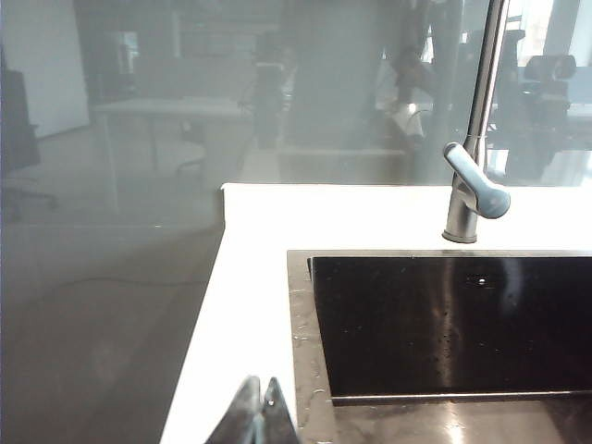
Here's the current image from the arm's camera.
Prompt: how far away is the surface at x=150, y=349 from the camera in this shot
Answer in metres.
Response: Its depth is about 0.711 m.

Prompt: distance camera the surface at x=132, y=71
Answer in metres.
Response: It's 0.567 m away.

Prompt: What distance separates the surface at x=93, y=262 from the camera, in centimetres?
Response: 65.3 cm or so.

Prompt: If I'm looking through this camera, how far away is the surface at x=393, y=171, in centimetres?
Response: That's 63.7 cm.

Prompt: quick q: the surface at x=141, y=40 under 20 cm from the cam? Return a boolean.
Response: False

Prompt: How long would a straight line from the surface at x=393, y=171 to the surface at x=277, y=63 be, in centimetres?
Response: That's roughly 23.0 cm.

